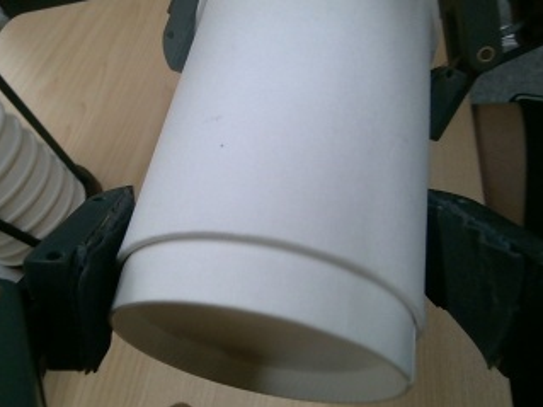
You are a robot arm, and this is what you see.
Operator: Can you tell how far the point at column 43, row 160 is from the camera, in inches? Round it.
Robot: 9
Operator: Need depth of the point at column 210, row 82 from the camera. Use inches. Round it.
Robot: 3
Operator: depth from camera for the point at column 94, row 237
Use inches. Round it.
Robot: 3
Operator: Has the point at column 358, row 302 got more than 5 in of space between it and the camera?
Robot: No
